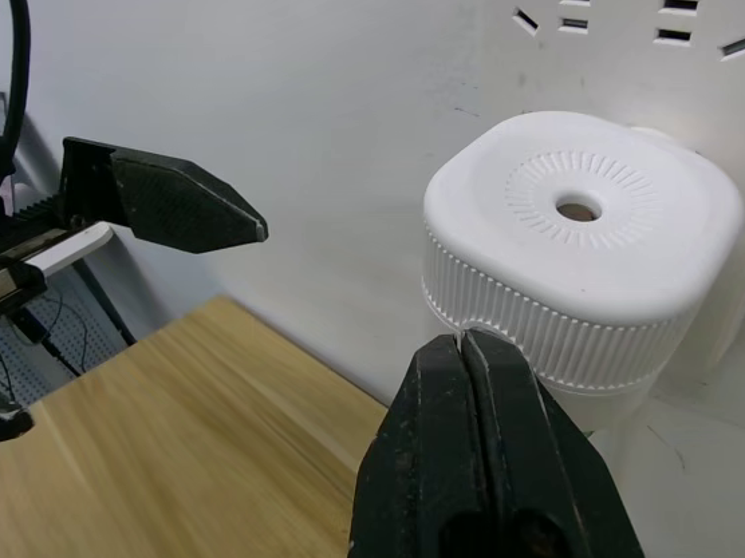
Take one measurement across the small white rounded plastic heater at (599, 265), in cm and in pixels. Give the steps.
Real size ≈ 5.8 cm
Opposite edges: (446, 164), (689, 324)
Size in the image = √((689 - 446)² + (324 - 164)²) = 291 px
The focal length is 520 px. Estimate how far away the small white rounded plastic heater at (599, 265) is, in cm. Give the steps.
Depth = focal length · real size / size in the image = 520 · 5.8 / 291 = 10.4 cm
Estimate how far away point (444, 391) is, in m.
0.07
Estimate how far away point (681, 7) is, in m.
0.12
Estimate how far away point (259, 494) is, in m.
0.35
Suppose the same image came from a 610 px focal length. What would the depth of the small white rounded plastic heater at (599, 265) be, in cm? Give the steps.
Depth = focal length · real size / size in the image = 610 · 5.8 / 291 = 12.2 cm
